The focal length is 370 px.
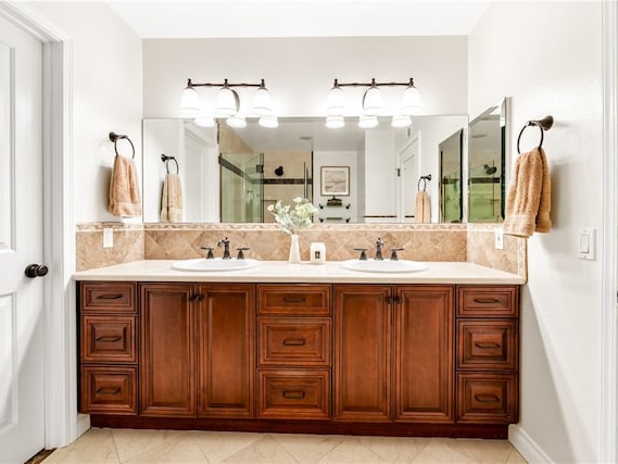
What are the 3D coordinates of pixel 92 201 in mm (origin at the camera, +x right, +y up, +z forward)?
(-1196, 169, 2080)

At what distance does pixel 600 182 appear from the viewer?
1.25 m

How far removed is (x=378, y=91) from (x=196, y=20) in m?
1.23

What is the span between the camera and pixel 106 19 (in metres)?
2.18

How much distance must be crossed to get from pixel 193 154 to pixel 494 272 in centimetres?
203

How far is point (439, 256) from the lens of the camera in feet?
8.10

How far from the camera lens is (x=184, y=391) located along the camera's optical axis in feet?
6.28

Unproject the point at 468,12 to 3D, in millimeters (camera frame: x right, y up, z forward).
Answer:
(952, 1307, 2171)

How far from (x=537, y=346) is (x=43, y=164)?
249cm

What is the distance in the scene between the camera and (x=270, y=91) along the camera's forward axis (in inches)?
99.0

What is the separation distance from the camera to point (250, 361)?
1878 mm

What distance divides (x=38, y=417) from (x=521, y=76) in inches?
113

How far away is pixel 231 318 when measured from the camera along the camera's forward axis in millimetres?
1892

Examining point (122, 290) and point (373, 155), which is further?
point (373, 155)

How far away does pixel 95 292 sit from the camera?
192 centimetres

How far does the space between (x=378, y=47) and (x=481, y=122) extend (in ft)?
2.80

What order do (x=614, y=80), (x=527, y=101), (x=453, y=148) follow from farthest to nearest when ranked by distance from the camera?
(x=453, y=148), (x=527, y=101), (x=614, y=80)

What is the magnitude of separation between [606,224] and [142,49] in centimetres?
279

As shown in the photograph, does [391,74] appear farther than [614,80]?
Yes

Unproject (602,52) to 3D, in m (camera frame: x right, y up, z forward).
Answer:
(0.99, 0.60, 1.21)

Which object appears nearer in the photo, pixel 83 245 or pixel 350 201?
pixel 83 245

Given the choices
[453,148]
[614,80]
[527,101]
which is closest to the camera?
[614,80]

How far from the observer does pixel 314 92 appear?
8.21 ft
